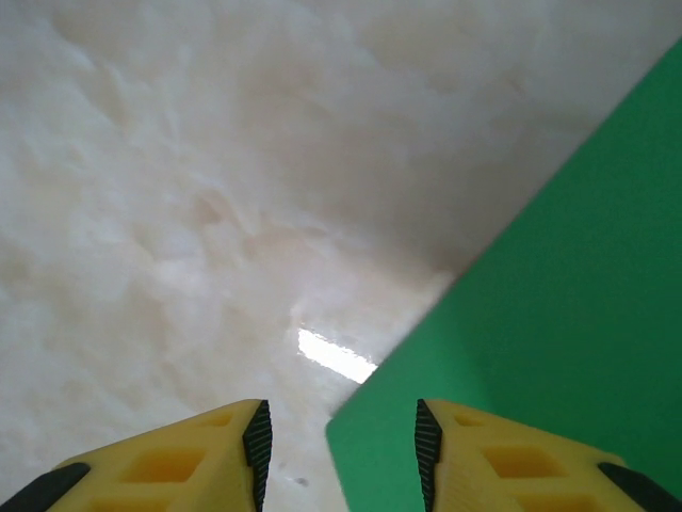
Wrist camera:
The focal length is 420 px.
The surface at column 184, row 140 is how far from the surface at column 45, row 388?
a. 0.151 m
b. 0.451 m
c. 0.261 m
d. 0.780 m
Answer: a. 0.151 m
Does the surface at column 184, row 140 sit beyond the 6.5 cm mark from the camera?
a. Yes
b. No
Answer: a. Yes
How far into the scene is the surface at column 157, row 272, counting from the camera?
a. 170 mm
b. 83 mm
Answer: a. 170 mm
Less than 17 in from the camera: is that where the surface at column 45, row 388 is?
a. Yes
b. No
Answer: a. Yes
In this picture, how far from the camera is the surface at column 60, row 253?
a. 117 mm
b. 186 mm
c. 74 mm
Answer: b. 186 mm
